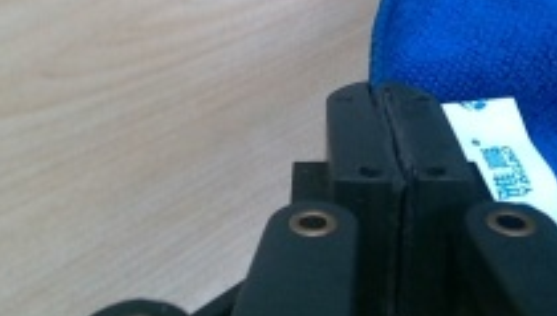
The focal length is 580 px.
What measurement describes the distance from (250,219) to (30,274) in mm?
58

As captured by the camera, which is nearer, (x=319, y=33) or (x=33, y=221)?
(x=33, y=221)

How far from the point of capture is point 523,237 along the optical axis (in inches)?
2.72

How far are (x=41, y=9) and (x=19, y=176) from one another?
6.6 cm

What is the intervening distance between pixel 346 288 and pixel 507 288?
1.7 cm

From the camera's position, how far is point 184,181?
16.9 cm

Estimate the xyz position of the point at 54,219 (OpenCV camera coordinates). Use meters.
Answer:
(-0.061, 0.016, 0.163)

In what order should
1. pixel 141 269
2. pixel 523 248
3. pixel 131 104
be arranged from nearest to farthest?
pixel 523 248 < pixel 141 269 < pixel 131 104

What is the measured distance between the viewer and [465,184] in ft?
0.263

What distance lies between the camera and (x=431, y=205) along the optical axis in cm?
8.1

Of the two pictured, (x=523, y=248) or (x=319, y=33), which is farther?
(x=319, y=33)

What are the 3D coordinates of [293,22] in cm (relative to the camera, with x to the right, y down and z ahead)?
(0.5, -4.8, 19.8)

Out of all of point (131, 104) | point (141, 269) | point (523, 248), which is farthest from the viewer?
point (131, 104)

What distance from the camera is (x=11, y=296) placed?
154mm

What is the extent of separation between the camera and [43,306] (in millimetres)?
152

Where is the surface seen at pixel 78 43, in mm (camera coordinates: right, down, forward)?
(-67, -39, 195)

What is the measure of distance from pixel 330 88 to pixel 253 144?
3.2 cm

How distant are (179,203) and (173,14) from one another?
7.2cm

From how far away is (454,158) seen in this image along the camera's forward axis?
8.5cm

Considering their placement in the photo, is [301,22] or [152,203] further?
[301,22]

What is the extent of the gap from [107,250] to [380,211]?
0.098 metres

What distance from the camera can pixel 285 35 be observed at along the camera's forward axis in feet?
0.640

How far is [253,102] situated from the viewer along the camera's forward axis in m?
0.182
